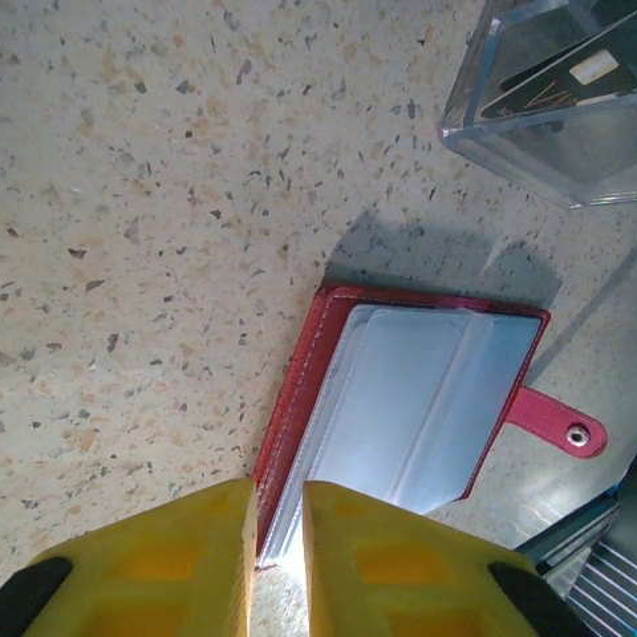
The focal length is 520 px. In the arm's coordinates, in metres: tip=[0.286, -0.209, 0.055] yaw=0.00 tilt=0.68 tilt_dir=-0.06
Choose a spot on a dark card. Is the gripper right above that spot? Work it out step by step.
Dark card: at (569, 78)
Spot straight below the gripper: (160, 388)
Error right in the picture ≈ 0.106 m
Error up in the picture ≈ 0.065 m
Picture right, in the arm's axes = (cos(yaw), sin(yaw)) = (cos(0.00), sin(0.00)) = (1.000, 0.000)
Picture up, in the arm's axes = (-sin(yaw), cos(yaw)) = (0.000, 1.000)
Move = error right · picture right + error up · picture up = 0.106 · (1.000, 0.000) + 0.065 · (0.000, 1.000) = (0.106, 0.065) m
Goal = tip + move = (0.286, -0.209) + (0.106, 0.065) = (0.392, -0.144) m
Length of the move = √(0.106² + 0.065²) = 0.124 m
Lined up (within 0.02 m)? 0.124 ≥ 0.02, so no
